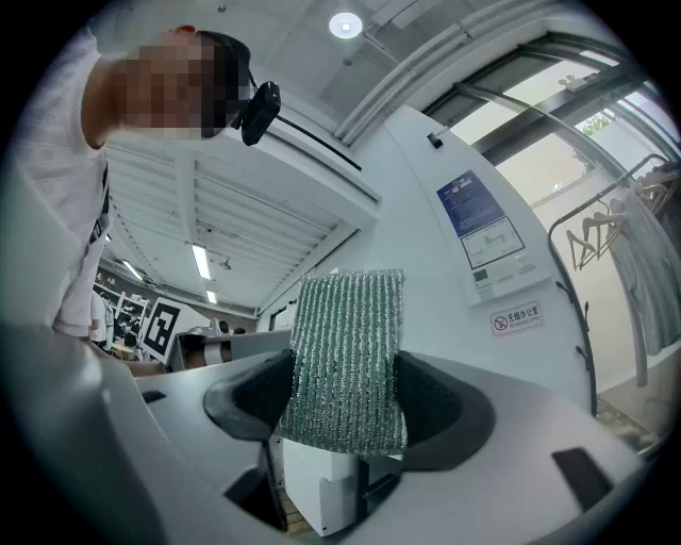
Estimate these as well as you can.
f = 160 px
[request] How much extra depth does the point at (x=293, y=275) have over the point at (x=493, y=263), in centimetres?
[reply] 227.8
[request] What's the range from the camera to the point at (x=294, y=160), in centimetres?
[reply] 113.1
[request] Now determine: the point at (x=331, y=344) or the point at (x=359, y=144), which is farther from the camera?
[reply] point at (x=359, y=144)
[request] Quick one: depth of the point at (x=408, y=265), in centimetres?
[reply] 112.3
